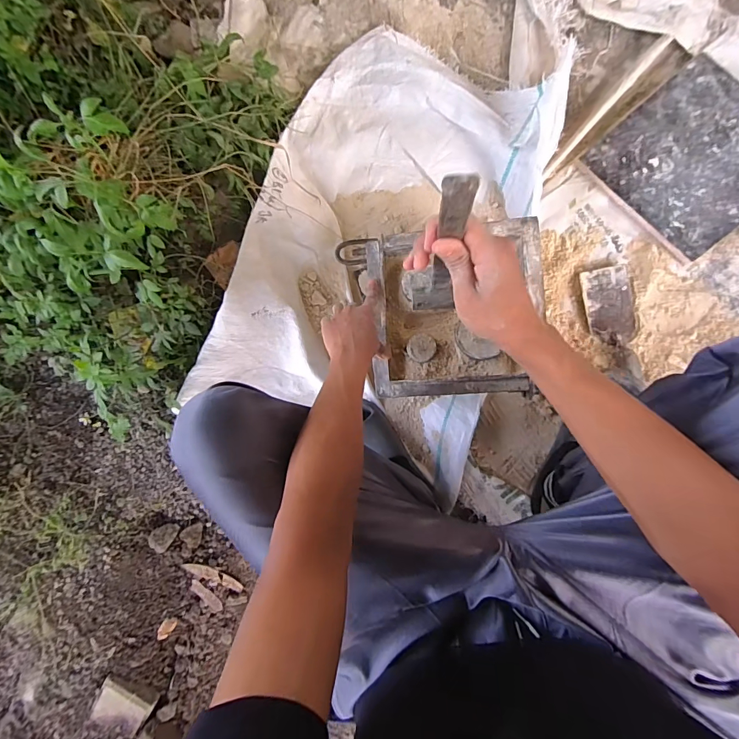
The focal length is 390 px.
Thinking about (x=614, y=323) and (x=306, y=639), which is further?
(x=614, y=323)

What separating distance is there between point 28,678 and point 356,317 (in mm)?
948

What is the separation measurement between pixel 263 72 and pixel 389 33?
0.799 ft

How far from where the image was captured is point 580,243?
685 mm

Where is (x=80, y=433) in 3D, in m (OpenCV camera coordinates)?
(-0.559, 0.123, 0.726)

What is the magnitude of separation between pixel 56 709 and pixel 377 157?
1203 mm

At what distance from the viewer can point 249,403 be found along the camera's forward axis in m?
0.359

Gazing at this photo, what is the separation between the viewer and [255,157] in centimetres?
67.4

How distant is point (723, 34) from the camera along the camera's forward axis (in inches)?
25.89

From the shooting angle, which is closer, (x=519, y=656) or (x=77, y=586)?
(x=519, y=656)

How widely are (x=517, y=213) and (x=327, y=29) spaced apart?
1.715 ft

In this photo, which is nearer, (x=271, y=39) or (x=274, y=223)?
(x=274, y=223)

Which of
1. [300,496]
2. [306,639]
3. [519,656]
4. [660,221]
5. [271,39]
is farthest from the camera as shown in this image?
[271,39]

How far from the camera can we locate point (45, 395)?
0.726 meters

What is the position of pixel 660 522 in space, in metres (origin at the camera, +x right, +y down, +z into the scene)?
(0.213, 0.112, 0.304)

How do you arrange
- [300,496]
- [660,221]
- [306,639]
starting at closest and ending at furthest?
[306,639]
[300,496]
[660,221]

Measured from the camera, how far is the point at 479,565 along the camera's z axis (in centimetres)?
36.4

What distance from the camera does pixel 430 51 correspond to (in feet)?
2.342

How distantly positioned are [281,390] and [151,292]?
0.268 metres

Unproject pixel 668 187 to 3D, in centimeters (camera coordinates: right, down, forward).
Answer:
(47.8, -29.3, 66.2)

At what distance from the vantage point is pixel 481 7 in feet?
2.367

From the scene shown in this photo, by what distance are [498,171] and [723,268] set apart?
38.5cm

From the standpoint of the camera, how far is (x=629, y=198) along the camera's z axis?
2.201 feet
